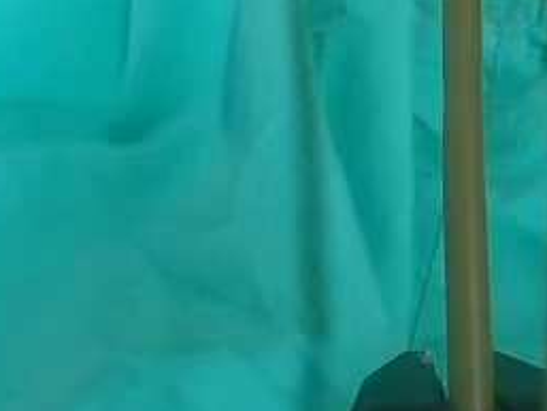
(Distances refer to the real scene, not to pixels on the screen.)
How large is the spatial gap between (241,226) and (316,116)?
0.03 metres

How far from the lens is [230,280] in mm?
155

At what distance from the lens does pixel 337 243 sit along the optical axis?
15.6cm

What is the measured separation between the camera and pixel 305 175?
167mm

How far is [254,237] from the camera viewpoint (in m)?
0.16

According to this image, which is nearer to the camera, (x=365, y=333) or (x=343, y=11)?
(x=365, y=333)

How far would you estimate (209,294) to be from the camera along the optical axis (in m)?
0.15

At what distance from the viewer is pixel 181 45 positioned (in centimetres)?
19.7

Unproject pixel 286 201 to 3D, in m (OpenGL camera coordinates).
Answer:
(0.003, 0.000, -0.164)

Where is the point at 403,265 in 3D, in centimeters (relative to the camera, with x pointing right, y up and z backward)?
(2.5, -1.2, -16.2)

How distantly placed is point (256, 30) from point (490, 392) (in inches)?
5.21

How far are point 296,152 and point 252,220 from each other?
0.02m

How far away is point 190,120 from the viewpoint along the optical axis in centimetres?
19.5

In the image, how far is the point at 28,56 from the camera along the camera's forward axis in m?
0.21

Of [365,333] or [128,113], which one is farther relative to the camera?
[128,113]

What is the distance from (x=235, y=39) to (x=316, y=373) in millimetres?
86
